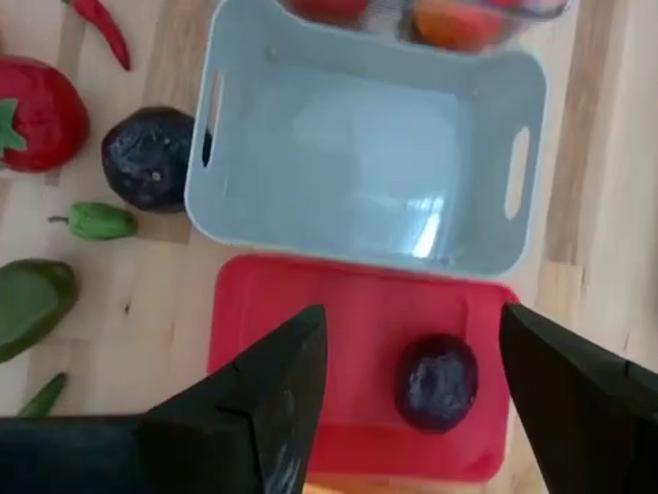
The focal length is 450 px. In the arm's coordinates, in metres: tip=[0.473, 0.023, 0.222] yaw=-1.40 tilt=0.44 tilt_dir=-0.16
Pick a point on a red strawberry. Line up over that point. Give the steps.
Red strawberry: at (4, 111)
Going straight down, the gripper lands at: (344, 291)
Error right in the image ~ -0.190 m
Error up in the image ~ 0.100 m
Image right, in the arm's axes = (cos(yaw), sin(yaw)) = (cos(-1.40), sin(-1.40)) = (0.170, -0.985)
Image up, in the arm's axes = (-sin(yaw), cos(yaw)) = (0.985, 0.170)
Move = error right * image right + error up * image up = -0.190 * (0.170, -0.985) + 0.100 * (0.985, 0.170) = (0.066, 0.204) m
Goal = tip + move = (0.473, 0.023) + (0.066, 0.204) = (0.539, 0.227) m
Distance to move = sqrt(0.066**2 + 0.204**2) = 0.214 m
Already lined up (within 0.02 m)? 0.214 >= 0.02, so no
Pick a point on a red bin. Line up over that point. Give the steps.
Red bin: at (365, 324)
Going straight down, the gripper lands at: (344, 291)
Error right in the image ~ 0.015 m
Error up in the image ~ -0.024 m
Image right, in the arm's axes = (cos(yaw), sin(yaw)) = (cos(-1.40), sin(-1.40)) = (0.170, -0.985)
Image up, in the arm's axes = (-sin(yaw), cos(yaw)) = (0.985, 0.170)
Move = error right * image right + error up * image up = 0.015 * (0.170, -0.985) + (-0.024) * (0.985, 0.170) = (-0.021, -0.019) m
Goal = tip + move = (0.473, 0.023) + (-0.021, -0.019) = (0.452, 0.004) m
Distance to move = sqrt((-0.021)**2 + (-0.019)**2) = 0.028 m
Already lined up (within 0.02 m)? 0.028 >= 0.02, so no
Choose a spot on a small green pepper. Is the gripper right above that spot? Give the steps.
Small green pepper: at (102, 218)
Going straight down, the gripper lands at: (344, 291)
Error right in the image ~ -0.159 m
Error up in the image ~ 0.049 m
Image right, in the arm's axes = (cos(yaw), sin(yaw)) = (cos(-1.40), sin(-1.40)) = (0.170, -0.985)
Image up, in the arm's axes = (-sin(yaw), cos(yaw)) = (0.985, 0.170)
Move = error right * image right + error up * image up = -0.159 * (0.170, -0.985) + 0.049 * (0.985, 0.170) = (0.021, 0.165) m
Goal = tip + move = (0.473, 0.023) + (0.021, 0.165) = (0.494, 0.188) m
Distance to move = sqrt(0.021**2 + 0.165**2) = 0.166 m
Lined up (within 0.02 m)? 0.166 >= 0.02, so no
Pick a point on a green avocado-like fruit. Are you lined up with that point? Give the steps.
Green avocado-like fruit: at (8, 309)
Going straight down, the gripper lands at: (344, 291)
Error right in the image ~ -0.199 m
Error up in the image ~ -0.007 m
Image right, in the arm's axes = (cos(yaw), sin(yaw)) = (cos(-1.40), sin(-1.40)) = (0.170, -0.985)
Image up, in the arm's axes = (-sin(yaw), cos(yaw)) = (0.985, 0.170)
Move = error right * image right + error up * image up = -0.199 * (0.170, -0.985) + (-0.007) * (0.985, 0.170) = (-0.041, 0.195) m
Goal = tip + move = (0.473, 0.023) + (-0.041, 0.195) = (0.432, 0.218) m
Distance to move = sqrt((-0.041)**2 + 0.195**2) = 0.199 m
Lined up (within 0.02 m)? 0.199 >= 0.02, so no
